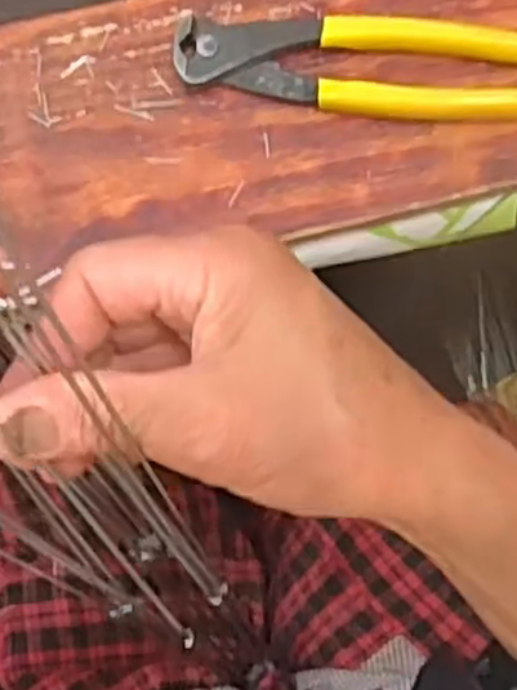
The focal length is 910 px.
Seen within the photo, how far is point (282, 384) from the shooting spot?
0.24m

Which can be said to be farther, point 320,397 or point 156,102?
point 156,102

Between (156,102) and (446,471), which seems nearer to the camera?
(446,471)

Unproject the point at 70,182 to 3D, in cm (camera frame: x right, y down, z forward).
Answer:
(-7.9, -6.9, 37.8)

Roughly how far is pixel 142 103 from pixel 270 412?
0.634 feet

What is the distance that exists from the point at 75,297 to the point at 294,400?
0.224ft

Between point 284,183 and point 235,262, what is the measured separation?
0.453 ft

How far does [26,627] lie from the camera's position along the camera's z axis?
0.47 meters

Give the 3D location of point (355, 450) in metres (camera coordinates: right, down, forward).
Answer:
(0.025, 0.027, 0.244)

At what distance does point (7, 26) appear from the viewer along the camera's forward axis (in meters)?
0.39

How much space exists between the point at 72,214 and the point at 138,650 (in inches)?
8.94

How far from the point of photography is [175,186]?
0.38 meters

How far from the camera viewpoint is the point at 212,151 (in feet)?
1.24

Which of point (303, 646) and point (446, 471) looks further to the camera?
point (303, 646)

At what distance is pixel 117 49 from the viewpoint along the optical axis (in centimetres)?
38.6

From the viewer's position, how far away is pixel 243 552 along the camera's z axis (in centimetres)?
54.1

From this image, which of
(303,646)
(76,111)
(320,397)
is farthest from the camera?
(303,646)

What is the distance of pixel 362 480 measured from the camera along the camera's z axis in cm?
24.7

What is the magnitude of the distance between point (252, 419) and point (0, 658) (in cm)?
28.5

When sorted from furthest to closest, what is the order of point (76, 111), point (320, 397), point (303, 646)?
point (303, 646) > point (76, 111) > point (320, 397)

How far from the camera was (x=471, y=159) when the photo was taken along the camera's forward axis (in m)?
0.38

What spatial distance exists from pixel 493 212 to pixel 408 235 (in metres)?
0.04

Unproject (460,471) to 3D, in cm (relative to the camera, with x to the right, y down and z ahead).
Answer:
(5.4, 3.3, 24.9)
